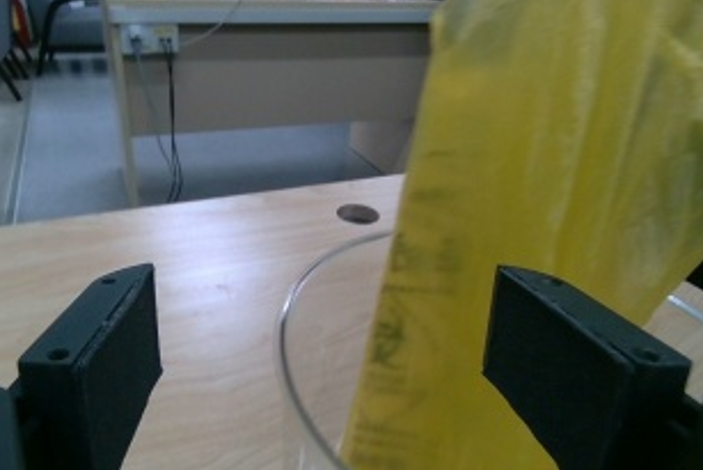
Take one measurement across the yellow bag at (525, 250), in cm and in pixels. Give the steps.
Actual span: about 8.9 cm
Edges: (400, 223), (675, 282)
Apparent span = sqrt((675 - 400)^2 + (282 - 223)^2) = 281 px
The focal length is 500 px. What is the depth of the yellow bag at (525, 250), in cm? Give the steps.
Depth = focal length * actual span / apparent span = 500 * 8.9 / 281 = 15.8 cm
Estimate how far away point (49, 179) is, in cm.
202.3
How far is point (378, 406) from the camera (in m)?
0.175
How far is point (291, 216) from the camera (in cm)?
56.7
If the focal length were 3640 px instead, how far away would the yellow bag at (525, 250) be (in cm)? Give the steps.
Depth = focal length * actual span / apparent span = 3640 * 8.9 / 281 = 115.3 cm
